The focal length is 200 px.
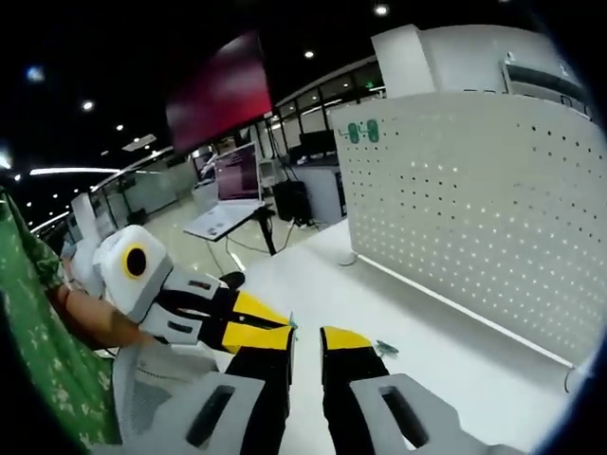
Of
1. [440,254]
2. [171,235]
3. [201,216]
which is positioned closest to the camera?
[440,254]

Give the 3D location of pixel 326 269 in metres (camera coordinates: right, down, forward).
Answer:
(0.051, 0.091, 0.511)

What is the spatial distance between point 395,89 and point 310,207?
2.032 metres

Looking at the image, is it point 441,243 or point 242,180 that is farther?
point 242,180

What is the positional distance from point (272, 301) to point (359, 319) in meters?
0.202

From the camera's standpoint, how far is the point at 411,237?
0.350m

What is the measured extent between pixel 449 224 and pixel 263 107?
569 mm

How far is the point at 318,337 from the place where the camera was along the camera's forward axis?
331mm

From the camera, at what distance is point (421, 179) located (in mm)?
282

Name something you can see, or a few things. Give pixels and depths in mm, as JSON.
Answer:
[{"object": "table", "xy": [446, 370], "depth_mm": 199}]

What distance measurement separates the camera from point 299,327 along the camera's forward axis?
0.361 meters

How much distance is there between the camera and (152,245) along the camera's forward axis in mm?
138

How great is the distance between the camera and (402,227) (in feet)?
1.183

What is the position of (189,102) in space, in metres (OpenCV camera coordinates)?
(-0.487, -0.546, 0.587)

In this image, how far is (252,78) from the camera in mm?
461

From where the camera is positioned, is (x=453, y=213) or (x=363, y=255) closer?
(x=453, y=213)

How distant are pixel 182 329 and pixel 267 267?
448mm

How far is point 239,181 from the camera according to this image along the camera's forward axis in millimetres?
789
